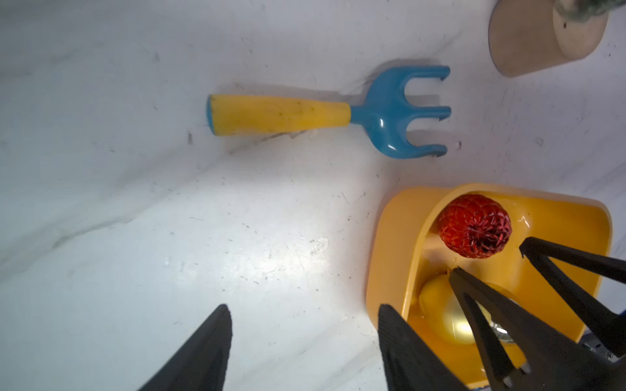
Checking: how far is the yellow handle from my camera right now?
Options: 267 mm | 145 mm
145 mm

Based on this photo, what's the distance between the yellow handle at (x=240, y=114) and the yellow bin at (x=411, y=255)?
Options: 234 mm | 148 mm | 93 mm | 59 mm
148 mm

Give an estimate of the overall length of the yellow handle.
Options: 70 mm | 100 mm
100 mm

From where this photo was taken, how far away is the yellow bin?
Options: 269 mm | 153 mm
153 mm

